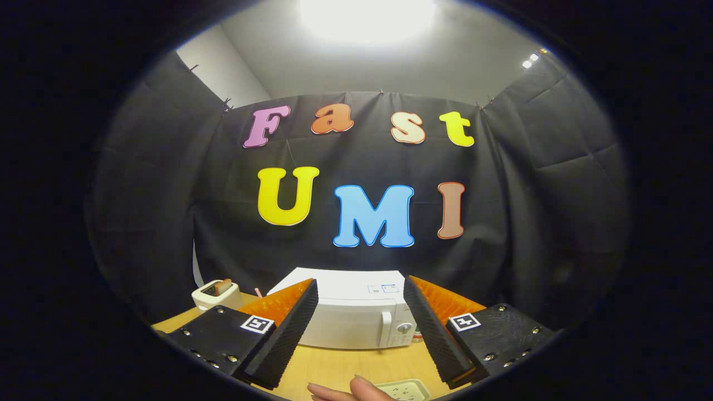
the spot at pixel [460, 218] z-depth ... 30.2 in.
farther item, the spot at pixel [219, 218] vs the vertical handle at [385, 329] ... The spot at pixel [219, 218].
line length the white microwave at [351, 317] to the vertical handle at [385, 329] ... 4.0 in.
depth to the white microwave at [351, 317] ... 14.6 in.
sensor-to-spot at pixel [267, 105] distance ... 34.4 in.
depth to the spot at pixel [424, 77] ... 56.0 in.
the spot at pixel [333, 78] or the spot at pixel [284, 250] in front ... The spot at pixel [284, 250].
